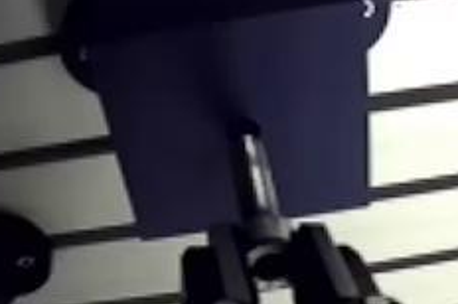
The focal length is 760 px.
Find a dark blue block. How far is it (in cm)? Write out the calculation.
Location: (229, 58)
Edge pixels: (96, 93), (367, 51)
Size in the image = sqrt((367 - 96)^2 + (93 - 51)^2) = 274 px
Actual size ≈ 7.5 cm
Distance = focal length * actual size / size in the image = 760 * 7.5 / 274 = 20.8 cm
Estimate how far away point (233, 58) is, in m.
0.198
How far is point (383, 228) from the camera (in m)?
0.337
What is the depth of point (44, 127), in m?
0.301
